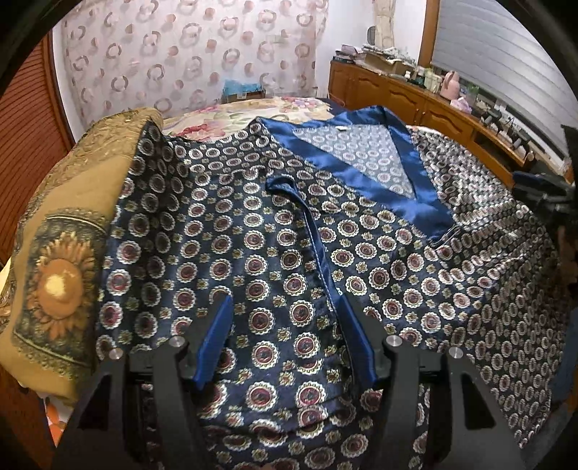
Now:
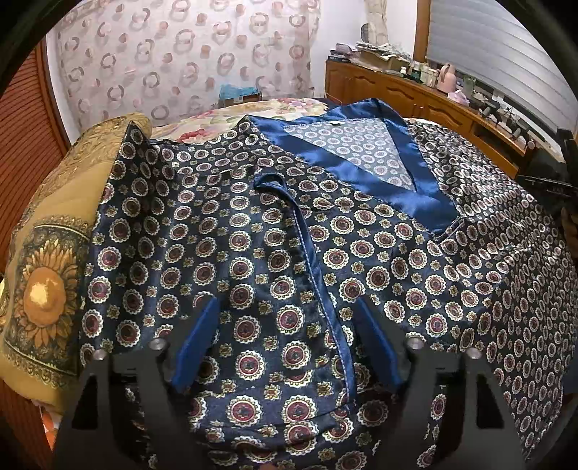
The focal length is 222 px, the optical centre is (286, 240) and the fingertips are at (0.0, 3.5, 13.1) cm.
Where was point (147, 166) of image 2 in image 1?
[163, 163]
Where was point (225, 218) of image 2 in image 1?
[240, 218]
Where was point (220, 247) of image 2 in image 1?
[235, 244]
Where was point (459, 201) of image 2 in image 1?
[456, 210]
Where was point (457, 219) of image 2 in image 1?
[453, 227]
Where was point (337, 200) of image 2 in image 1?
[343, 204]
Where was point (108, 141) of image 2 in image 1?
[122, 135]
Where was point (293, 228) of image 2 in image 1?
[304, 229]
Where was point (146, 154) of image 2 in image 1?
[162, 151]
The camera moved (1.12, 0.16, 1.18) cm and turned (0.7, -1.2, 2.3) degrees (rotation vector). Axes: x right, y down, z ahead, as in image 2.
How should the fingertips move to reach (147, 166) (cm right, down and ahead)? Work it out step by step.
Same point in image 1: (163, 163)
Lens distortion: too large to triangulate
Depth by eye ≈ 14.7 cm
Right of the camera ≈ -11.3 cm
Down from the camera ≈ -6.0 cm
Offset = (right, down, depth) − fingertips = (-11.3, -6.0, 14.7) − (0.0, 3.5, 13.1) = (-11.3, -9.5, 1.6) cm
Between the fingers? no
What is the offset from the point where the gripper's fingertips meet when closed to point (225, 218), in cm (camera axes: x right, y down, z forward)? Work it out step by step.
Same point in image 1: (240, 218)
Lens distortion: small
Corrected for the turn = (240, 218) rotated by (-0.7, 1.2, -2.3) degrees = (244, 223)
Parallax in x = 244 − 225 = 19 px
Pixels from centre = 244 − 286 = -42 px
Depth = (focal length × move right − pixels from centre × move ahead) / parallax = (222 × 1.12 − (-42) × 1.18) / 19 = (248.64 − (-49.56)) / 19 = 298.2 / 19 = 15.7 cm
Right of the camera = (x − centre x) × depth / focal length = (225 − 286) × 15.7 / 222 = -4.3 cm
Down from the camera = (y − centre y) × depth / focal length = (218 − 240) × 15.7 / 222 = -1.6 cm
Offset = (right, down, depth) − fingertips = (-4.3, -1.6, 15.7) − (0.0, 3.5, 13.1) = (-4.3, -5.1, 2.6) cm
Between the fingers? no
